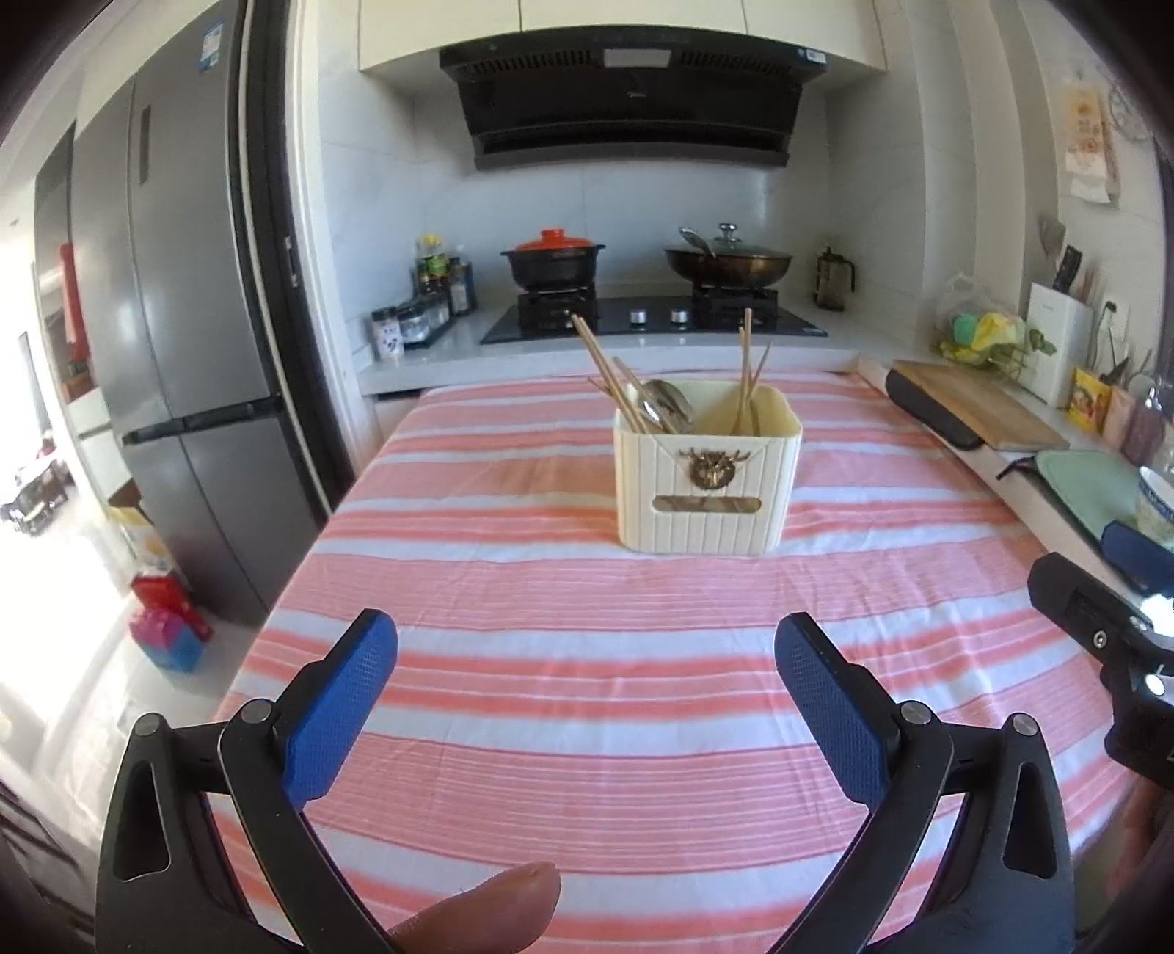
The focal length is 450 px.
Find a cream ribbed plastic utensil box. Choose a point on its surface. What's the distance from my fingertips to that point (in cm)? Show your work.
Where the fingertips would meet: pixel (582, 603), depth ≈ 13.1 cm
Cream ribbed plastic utensil box: pixel (679, 494), depth ≈ 37.8 cm
Ahead = object depth − fingertip depth = 37.8 − 13.1 = 24.7 cm
Right of the fingertips ≈ 8.1 cm
Down from the fingertips ≈ -2.7 cm
Distance = √(ahead² + right² + down²) = √(24.7² + 8.1² + (-2.7)²) = 26.1 cm
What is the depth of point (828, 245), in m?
1.119
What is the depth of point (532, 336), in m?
0.899
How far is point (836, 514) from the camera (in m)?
0.439
